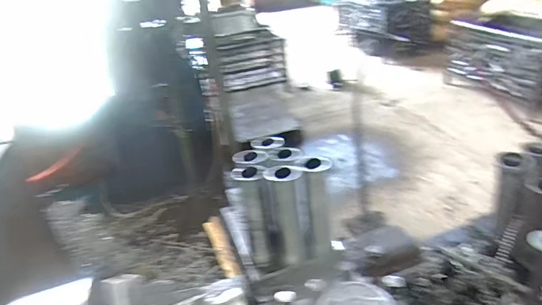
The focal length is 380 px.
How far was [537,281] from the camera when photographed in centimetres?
72.6

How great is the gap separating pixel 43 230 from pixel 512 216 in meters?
1.012

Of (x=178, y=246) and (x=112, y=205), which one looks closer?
(x=178, y=246)

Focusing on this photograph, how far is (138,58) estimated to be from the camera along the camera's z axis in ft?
7.182

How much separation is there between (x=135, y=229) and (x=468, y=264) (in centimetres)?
186.3

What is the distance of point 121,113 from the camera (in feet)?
7.700

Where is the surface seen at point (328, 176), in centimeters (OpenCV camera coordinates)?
(37.0, 15.4, 245.5)

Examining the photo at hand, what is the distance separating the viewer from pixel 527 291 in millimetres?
670

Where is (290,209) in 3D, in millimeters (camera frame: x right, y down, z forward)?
(35, 102, 675)

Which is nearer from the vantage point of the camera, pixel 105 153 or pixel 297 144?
pixel 105 153

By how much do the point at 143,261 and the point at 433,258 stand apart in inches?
51.25

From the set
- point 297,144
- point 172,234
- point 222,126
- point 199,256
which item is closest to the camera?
point 199,256

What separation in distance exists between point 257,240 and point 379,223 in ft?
1.066

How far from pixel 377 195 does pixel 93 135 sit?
1800mm

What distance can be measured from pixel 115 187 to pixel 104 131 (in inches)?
14.97

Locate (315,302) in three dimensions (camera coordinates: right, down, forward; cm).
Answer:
(5.2, 17.6, 44.7)

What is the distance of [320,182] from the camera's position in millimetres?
665

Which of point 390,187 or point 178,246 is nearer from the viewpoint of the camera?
point 178,246

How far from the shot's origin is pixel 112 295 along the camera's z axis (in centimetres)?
55.8

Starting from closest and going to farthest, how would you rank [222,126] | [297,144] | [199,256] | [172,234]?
1. [199,256]
2. [172,234]
3. [222,126]
4. [297,144]

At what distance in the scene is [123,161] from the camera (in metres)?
2.451

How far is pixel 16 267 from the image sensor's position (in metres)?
0.748

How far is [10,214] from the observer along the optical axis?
29.86 inches
